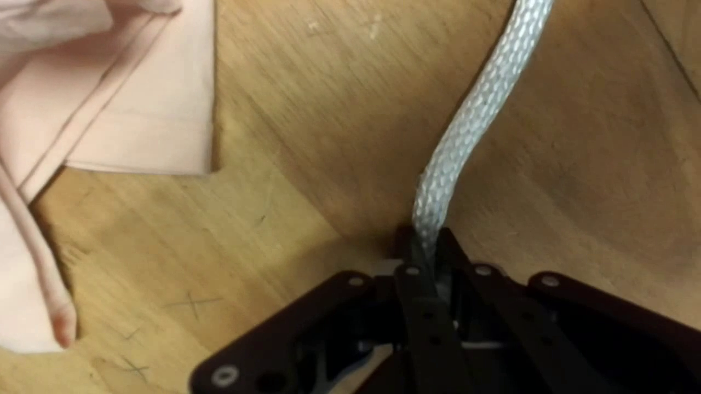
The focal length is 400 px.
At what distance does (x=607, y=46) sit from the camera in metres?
0.16

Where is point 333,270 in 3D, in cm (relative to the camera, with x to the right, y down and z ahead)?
(-0.8, 3.1, 17.3)

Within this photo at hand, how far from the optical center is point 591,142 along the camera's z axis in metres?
0.17

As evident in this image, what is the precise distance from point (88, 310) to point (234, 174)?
84 millimetres

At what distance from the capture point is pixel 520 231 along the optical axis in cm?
17.7

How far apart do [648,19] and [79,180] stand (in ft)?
0.77

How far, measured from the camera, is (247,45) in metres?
0.15

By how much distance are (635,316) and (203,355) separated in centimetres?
16.1

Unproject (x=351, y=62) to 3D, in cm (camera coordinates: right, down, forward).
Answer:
(0.0, -5.3, 15.6)

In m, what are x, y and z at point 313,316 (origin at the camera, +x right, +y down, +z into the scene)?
(-0.010, 0.030, 0.103)

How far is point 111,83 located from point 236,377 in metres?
0.12

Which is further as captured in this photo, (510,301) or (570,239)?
(570,239)

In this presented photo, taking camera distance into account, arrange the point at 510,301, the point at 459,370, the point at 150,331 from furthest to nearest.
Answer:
the point at 150,331, the point at 510,301, the point at 459,370

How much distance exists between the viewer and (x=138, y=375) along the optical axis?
17.5 centimetres

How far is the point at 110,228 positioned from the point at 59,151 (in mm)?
34

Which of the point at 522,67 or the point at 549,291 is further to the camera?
the point at 522,67

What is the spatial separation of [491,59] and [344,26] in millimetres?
59

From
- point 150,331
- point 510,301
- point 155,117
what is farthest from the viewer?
point 150,331

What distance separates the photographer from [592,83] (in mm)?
166

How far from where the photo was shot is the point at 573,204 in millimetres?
176

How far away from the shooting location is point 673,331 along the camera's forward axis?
0.321ft

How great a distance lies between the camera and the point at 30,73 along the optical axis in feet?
0.47
